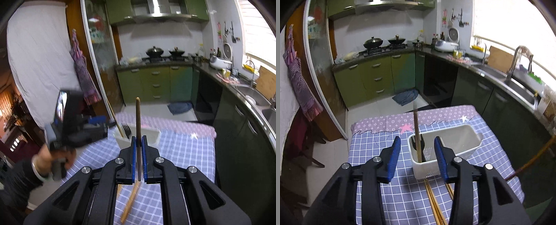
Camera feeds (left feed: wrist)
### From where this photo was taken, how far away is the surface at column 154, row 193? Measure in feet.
0.9 ft.

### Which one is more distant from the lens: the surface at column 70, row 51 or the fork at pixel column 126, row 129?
The surface at column 70, row 51.

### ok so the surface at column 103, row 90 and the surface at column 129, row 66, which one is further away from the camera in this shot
The surface at column 129, row 66.

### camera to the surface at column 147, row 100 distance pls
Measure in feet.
6.5 ft.

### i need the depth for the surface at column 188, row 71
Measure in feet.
4.9 ft.

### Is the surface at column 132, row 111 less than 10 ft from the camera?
Yes.

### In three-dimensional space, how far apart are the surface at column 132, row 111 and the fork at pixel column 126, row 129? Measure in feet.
5.3 ft.

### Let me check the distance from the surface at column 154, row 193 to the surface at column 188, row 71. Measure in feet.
5.7 ft.

